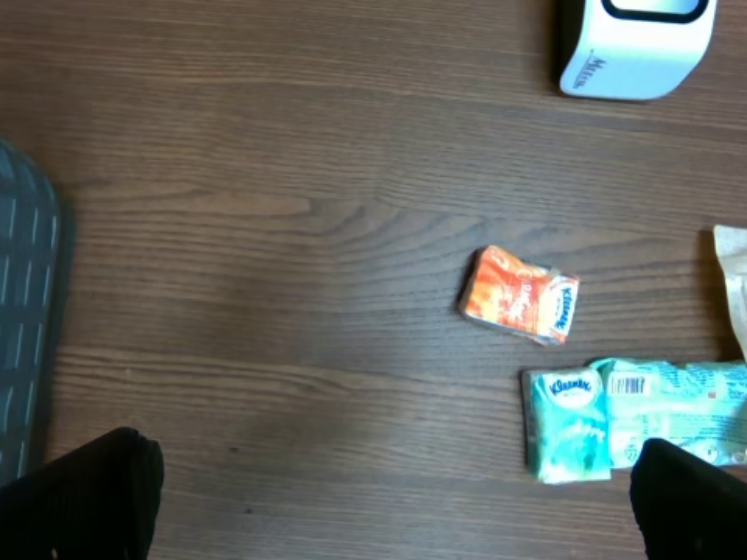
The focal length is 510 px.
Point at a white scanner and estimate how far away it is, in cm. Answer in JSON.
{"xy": [634, 41], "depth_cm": 33.5}
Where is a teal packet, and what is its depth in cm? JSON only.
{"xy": [562, 394], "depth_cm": 34.5}
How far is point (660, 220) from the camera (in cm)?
39.0
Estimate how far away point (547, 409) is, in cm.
34.4
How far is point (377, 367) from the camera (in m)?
0.368
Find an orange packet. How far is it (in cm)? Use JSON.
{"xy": [520, 297], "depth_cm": 34.7}
